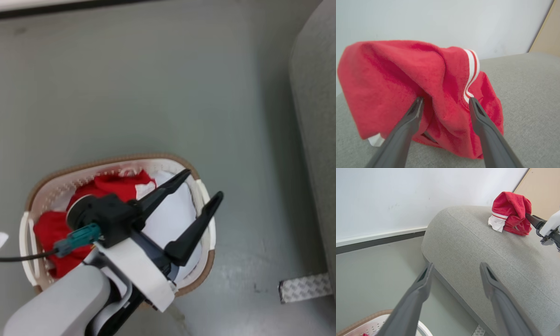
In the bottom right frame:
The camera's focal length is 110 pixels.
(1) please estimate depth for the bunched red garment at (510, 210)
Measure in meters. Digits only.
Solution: 0.363
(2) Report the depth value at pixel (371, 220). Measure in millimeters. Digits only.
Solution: 505
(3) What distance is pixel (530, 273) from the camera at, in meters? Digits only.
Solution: 0.311
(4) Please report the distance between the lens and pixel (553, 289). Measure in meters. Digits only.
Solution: 0.298
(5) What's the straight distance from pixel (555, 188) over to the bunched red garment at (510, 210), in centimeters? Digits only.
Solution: 121.9
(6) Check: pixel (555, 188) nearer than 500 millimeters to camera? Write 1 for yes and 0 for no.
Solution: 0
